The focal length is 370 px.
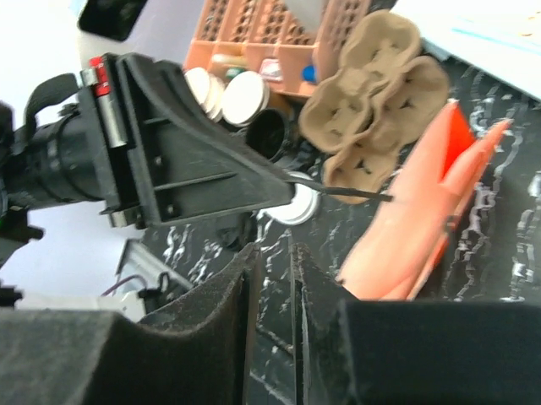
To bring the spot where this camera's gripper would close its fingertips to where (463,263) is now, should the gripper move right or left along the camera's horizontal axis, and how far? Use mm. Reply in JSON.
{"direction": "right", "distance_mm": 246}

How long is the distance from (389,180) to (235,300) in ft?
1.548

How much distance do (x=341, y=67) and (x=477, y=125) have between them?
213 millimetres

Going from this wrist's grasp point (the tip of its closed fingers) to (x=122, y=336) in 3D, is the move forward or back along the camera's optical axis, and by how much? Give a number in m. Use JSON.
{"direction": "back", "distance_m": 0.108}

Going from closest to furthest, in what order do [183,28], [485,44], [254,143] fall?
[485,44] < [254,143] < [183,28]

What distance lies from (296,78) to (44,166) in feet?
1.613

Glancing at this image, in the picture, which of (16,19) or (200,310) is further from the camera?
(16,19)

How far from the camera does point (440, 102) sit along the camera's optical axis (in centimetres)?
48.9

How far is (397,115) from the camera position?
51.1 centimetres

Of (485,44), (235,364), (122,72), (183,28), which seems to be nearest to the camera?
(235,364)

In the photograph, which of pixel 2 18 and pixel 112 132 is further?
pixel 2 18

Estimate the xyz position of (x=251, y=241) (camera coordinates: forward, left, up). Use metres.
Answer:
(0.686, 0.034, -0.073)

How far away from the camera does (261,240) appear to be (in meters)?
0.674

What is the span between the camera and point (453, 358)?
0.097ft

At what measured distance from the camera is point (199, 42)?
736mm

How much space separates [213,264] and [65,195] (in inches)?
20.10

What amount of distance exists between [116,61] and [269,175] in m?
0.105

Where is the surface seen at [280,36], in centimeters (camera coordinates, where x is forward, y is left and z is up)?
(60.2, -1.7, 27.2)

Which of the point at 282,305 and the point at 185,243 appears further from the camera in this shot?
the point at 185,243

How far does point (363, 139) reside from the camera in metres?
0.511

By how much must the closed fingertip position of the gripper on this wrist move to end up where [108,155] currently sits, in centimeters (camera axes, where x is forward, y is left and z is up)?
(6.3, 9.2, 4.6)

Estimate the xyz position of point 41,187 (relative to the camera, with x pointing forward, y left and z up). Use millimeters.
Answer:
(246, 148, 10)

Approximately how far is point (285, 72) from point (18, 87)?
0.490 m

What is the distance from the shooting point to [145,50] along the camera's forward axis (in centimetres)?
83.5

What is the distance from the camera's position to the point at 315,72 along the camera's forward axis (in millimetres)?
569

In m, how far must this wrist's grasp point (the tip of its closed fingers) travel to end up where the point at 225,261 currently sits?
0.588

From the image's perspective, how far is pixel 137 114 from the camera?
212 millimetres
